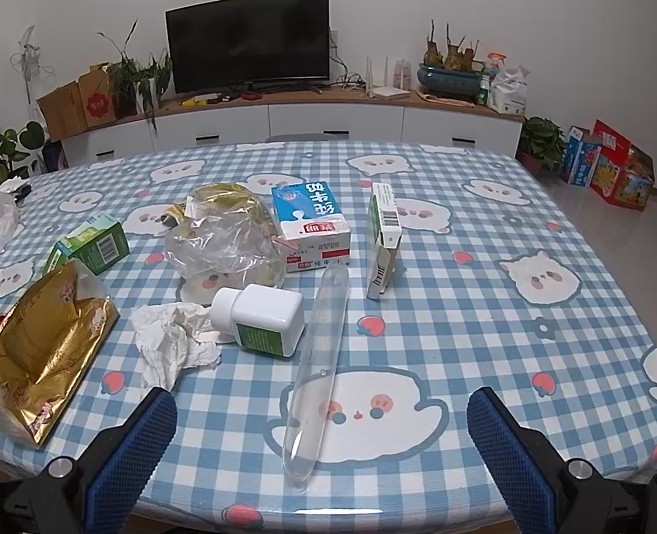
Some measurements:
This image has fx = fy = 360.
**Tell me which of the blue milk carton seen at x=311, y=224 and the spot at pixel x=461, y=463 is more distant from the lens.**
The blue milk carton seen at x=311, y=224

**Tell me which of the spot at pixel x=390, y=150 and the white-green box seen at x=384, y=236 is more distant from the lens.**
The spot at pixel x=390, y=150

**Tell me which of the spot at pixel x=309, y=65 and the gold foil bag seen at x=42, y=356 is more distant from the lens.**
The spot at pixel x=309, y=65

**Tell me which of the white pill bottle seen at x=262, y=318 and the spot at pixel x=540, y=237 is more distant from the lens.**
The spot at pixel x=540, y=237

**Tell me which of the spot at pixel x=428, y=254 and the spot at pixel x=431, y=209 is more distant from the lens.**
The spot at pixel x=431, y=209

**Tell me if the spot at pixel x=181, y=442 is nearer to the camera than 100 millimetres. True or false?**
False

